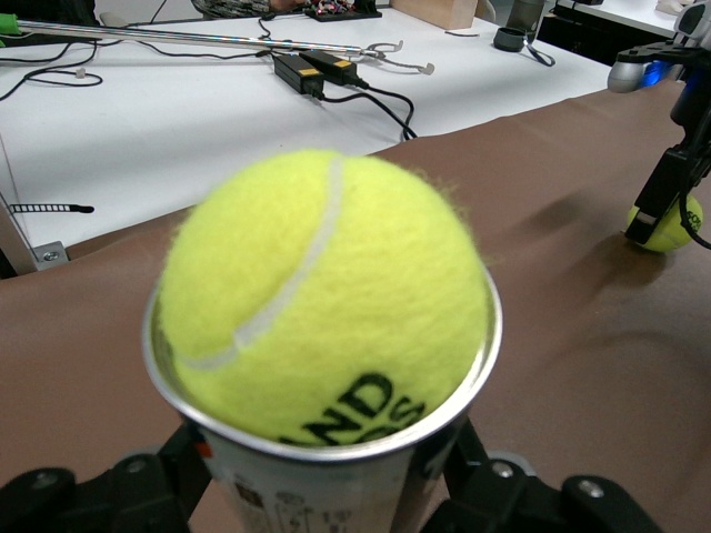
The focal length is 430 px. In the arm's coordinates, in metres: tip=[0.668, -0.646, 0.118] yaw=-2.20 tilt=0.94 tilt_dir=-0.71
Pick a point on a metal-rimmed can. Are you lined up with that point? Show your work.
Metal-rimmed can: at (369, 488)
Where the gripper would land if lowered vertically: (331, 433)
Error right in the picture ~ 0.007 m
Error up in the picture ~ -0.043 m
Picture right, in the arm's axes = (cos(yaw), sin(yaw)) = (cos(-2.20), sin(-2.20)) = (-0.589, -0.808)
Picture up, in the arm's axes = (-sin(yaw), cos(yaw)) = (0.808, -0.589)
Move = error right * picture right + error up * picture up = 0.007 * (-0.589, -0.808) + (-0.043) * (0.808, -0.589) = (-0.039, 0.020) m
Goal = tip + move = (0.668, -0.646) + (-0.039, 0.020) = (0.629, -0.626) m
Distance to move = sqrt((-0.039)**2 + 0.020**2) = 0.044 m
Lined up (within 0.02 m)? 0.044 >= 0.02, so no
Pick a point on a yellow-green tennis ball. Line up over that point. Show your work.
Yellow-green tennis ball: at (322, 291)
Where the gripper would land if lowered vertically: (331, 433)
Error right in the picture ~ -0.007 m
Error up in the picture ~ -0.025 m (as if seen from straight overhead; perspective puts the point's pixel above the landing spot)
Picture right, in the arm's axes = (cos(yaw), sin(yaw)) = (cos(-2.20), sin(-2.20)) = (-0.589, -0.808)
Picture up, in the arm's axes = (-sin(yaw), cos(yaw)) = (0.808, -0.589)
Move = error right * picture right + error up * picture up = -0.007 * (-0.589, -0.808) + (-0.025) * (0.808, -0.589) = (-0.016, 0.020) m
Goal = tip + move = (0.668, -0.646) + (-0.016, 0.020) = (0.652, -0.626) m
Distance to move = sqrt((-0.016)**2 + 0.020**2) = 0.026 m
Lined up already (within 0.02 m)? 0.026 >= 0.02, so no
